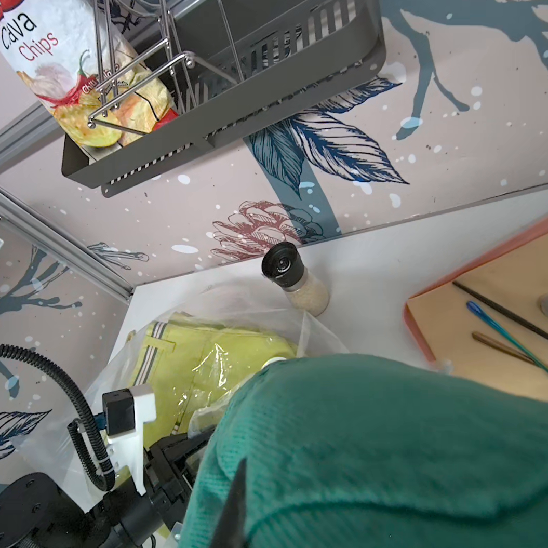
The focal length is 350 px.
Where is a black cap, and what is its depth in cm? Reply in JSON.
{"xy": [282, 266], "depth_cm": 53.6}
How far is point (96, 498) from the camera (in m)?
0.534
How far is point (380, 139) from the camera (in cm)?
55.4
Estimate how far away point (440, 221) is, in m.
0.579
